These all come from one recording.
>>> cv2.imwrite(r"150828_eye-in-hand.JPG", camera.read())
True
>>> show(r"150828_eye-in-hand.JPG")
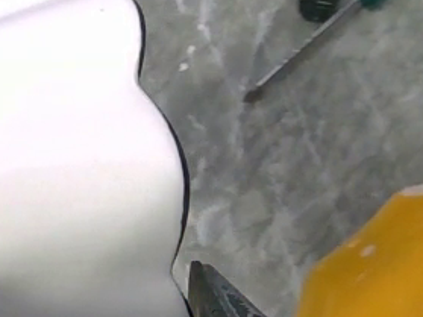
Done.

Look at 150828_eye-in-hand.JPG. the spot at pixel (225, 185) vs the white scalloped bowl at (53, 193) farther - the spot at pixel (225, 185)
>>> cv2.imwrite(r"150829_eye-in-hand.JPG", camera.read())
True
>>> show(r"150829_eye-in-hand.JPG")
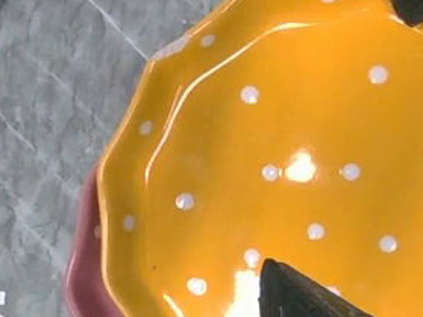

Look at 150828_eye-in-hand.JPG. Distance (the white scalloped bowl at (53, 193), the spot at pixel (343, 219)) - 24 centimeters
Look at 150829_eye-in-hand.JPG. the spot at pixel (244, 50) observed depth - 28 centimeters
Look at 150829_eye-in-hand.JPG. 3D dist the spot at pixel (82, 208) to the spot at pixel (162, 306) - 6 centimeters
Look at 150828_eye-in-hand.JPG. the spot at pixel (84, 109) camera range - 13 centimeters
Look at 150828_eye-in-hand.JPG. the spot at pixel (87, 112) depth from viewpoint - 12 centimeters
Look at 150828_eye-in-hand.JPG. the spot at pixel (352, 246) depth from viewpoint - 29 centimeters
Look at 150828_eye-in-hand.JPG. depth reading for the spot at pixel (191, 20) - 37 centimeters
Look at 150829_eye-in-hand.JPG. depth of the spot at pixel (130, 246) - 28 centimeters
